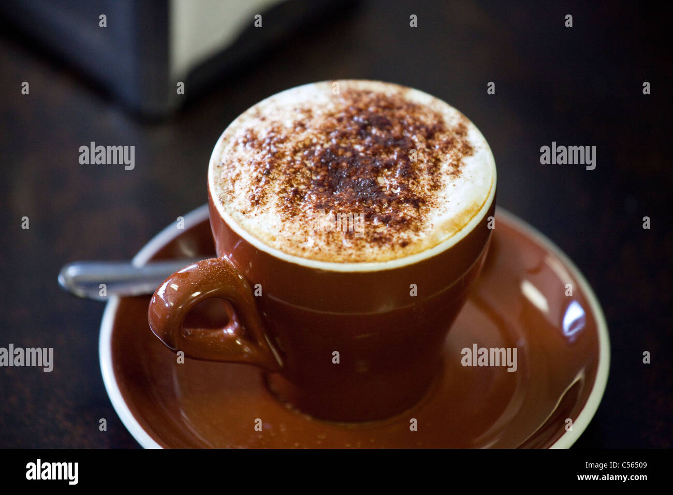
**i need the depth for the cappuccino located at x=352, y=171
A: 6.8 inches
B: 12.5 inches
C: 3.7 inches
D: 2.0 inches**
B: 12.5 inches

**From this vantage point, how far off is the metal spoon located at x=116, y=277?
A: 81.9 inches
B: 14.1 inches
C: 25.4 inches
D: 45.6 inches**
B: 14.1 inches

**What distance separates the brown ceramic cup located at x=325, y=316 from the camera?
A: 3.0 inches
B: 12.1 inches
C: 24.5 inches
D: 6.0 inches**
B: 12.1 inches

**Distance between the cappuccino located at x=352, y=171 and the surface at x=429, y=293 please
A: 1.1 inches
B: 2.4 inches
C: 1.6 inches**
C: 1.6 inches

**What's the camera depth reading for the brown saucer located at x=439, y=416?
A: 22.1 inches
B: 8.2 inches
C: 13.5 inches**
C: 13.5 inches

**Checking: how far is the surface at x=376, y=379 from my camera right now?
A: 3.9 inches
B: 13.1 inches
C: 7.2 inches
D: 24.0 inches**
B: 13.1 inches

**Quick sanity check: the surface at x=274, y=209 more than 7 inches out from the camera?
A: Yes
B: No**
A: Yes

**The metal spoon located at x=116, y=277 from the brown ceramic cup located at x=325, y=316, distance?
A: 1.1 inches
B: 1.9 inches
C: 0.6 inches
D: 3.3 inches**
D: 3.3 inches

